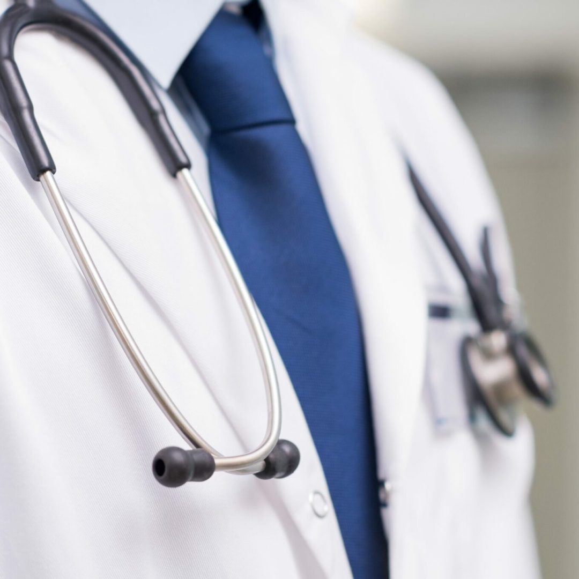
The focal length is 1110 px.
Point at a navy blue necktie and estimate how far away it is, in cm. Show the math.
Location: (293, 266)
Edges: (216, 19), (386, 573)
Apparent size = √((386 - 216)² + (573 - 19)²) = 579 px
Physical size ≈ 22.0 cm
Depth = focal length · physical size / apparent size = 1110 · 22.0 / 579 = 42.2 cm
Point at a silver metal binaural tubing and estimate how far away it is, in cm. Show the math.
Location: (134, 350)
Edges: (49, 172), (266, 454)
Apparent size = √((266 - 49)² + (454 - 172)²) = 356 px
Physical size ≈ 11.3 cm
Depth = focal length · physical size / apparent size = 1110 · 11.3 / 356 = 35.2 cm
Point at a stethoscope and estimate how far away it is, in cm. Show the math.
Location: (496, 339)
Edges: (410, 165), (514, 429)
Apparent size = √((514 - 410)² + (429 - 165)²) = 284 px
Physical size ≈ 12.5 cm
Depth = focal length · physical size / apparent size = 1110 · 12.5 / 284 = 48.9 cm
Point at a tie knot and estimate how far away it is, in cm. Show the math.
Location: (234, 77)
Edges: (209, 24), (258, 124)
Apparent size = √((258 - 209)² + (124 - 24)²) = 111 px
Physical size ≈ 4.3 cm
Depth = focal length · physical size / apparent size = 1110 · 4.3 / 111 = 43.0 cm
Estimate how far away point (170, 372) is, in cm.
37.1
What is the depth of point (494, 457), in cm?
48.9
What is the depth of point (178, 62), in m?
0.42
